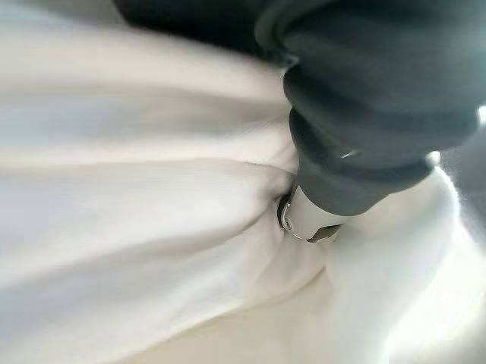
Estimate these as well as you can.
Camera-to-point 25,326 range in millimetres? 83 mm
Compute the depth of point 22,80 in camera coordinates. Measure in millimetres. 68 mm
So how far away from us is point 68,129 in this picture in millimetres? 76 mm
Can you estimate how far point 43,190 is from point 22,80 in millimetres? 33 mm
Quick one: depth of point 43,190 in millimetres? 79 mm
In this photo, does point 311,130 lie less than 100 mm from the point the shot was taken from? yep
